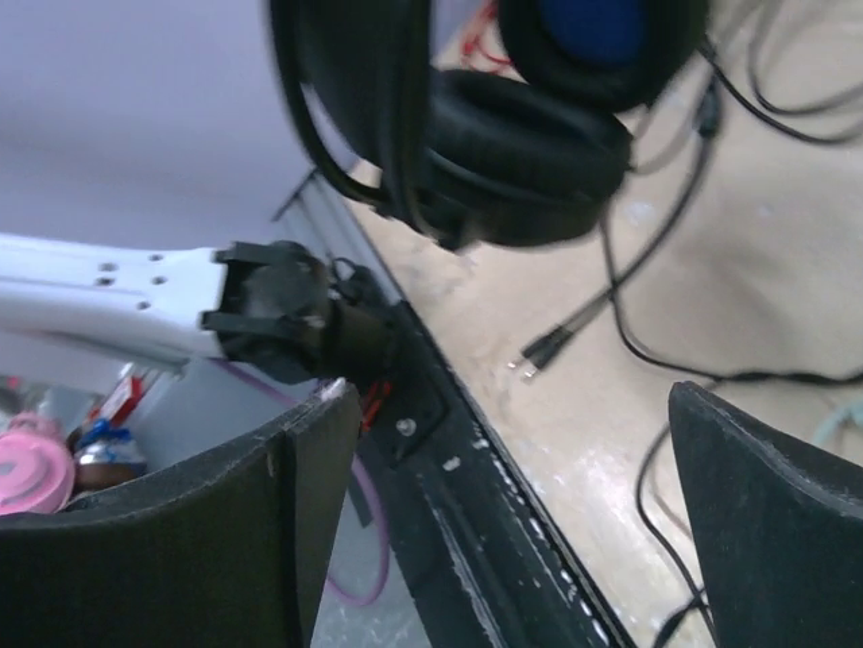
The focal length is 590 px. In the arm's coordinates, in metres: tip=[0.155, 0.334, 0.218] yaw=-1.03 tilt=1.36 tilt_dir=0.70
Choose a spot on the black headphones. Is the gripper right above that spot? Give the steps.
Black headphones: pixel (498, 151)
Where the gripper would land: (752, 491)
Gap right in the image ≈ -0.027 m
Gap up in the image ≈ 0.110 m
Image right, in the arm's axes = (cos(yaw), sin(yaw)) = (cos(-1.03), sin(-1.03)) = (0.515, -0.857)
Image up, in the arm's axes = (-sin(yaw), cos(yaw)) = (0.857, 0.515)
Move = gap right × image right + gap up × image up = -0.027 × (0.515, -0.857) + 0.110 × (0.857, 0.515) = (0.080, 0.080) m
Goal = tip + move = (0.155, 0.334) + (0.080, 0.080) = (0.235, 0.414) m
Length of the move = √(0.080² + 0.080²) = 0.113 m
Lined up (within 0.02 m)? 0.113 ≥ 0.02, so no
